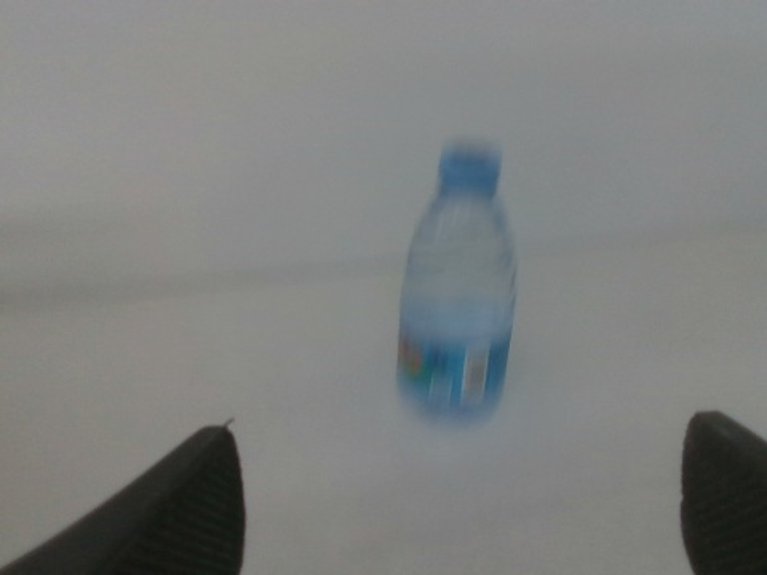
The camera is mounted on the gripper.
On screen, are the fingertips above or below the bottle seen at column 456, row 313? Below.
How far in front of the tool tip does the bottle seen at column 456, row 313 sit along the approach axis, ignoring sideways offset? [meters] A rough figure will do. 0.25m.
